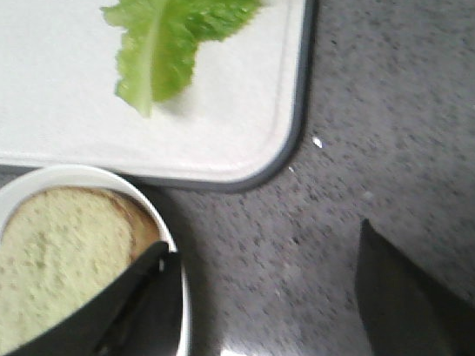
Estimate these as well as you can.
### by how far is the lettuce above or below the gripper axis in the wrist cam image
6.5 centimeters up

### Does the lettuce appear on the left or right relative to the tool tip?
left

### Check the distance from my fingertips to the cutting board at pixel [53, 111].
25.2 centimeters

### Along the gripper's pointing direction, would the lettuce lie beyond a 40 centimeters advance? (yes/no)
no

